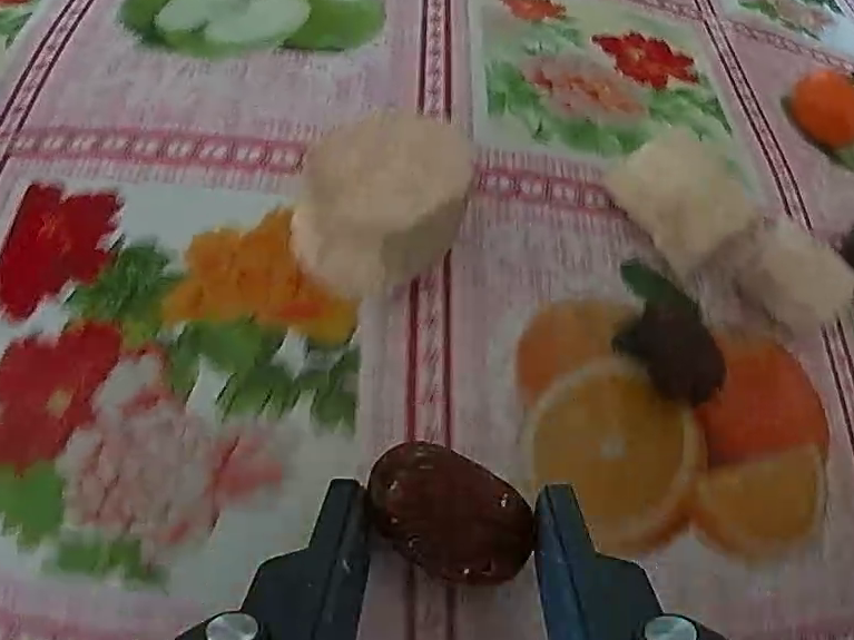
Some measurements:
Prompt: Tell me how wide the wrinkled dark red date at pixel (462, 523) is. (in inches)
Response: 0.8

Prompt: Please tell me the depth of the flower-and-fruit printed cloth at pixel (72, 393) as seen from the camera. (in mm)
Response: 126

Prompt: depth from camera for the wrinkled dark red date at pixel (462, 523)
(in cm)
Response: 11.3

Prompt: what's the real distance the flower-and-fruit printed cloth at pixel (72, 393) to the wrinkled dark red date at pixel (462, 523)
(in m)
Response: 0.084

